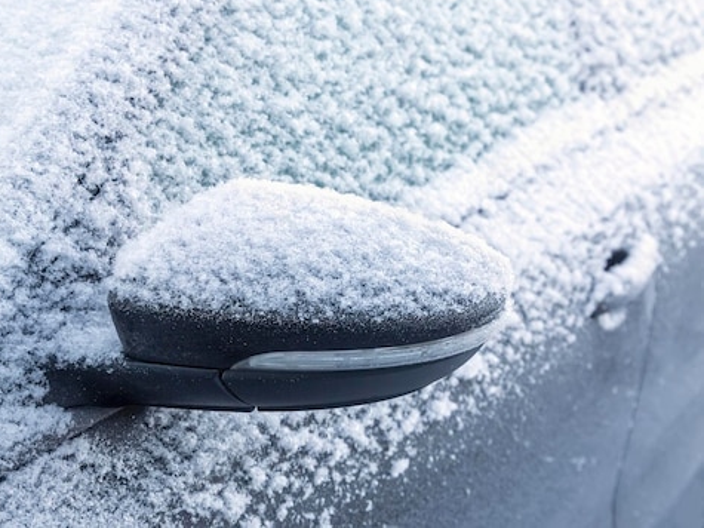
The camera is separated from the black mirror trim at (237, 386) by 758 millimeters.
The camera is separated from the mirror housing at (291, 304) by 732 millimeters.
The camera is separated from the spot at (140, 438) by 821 millimeters.
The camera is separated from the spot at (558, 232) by 1019 millimeters.
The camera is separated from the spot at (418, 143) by 998 millimeters.
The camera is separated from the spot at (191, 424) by 836 millimeters.
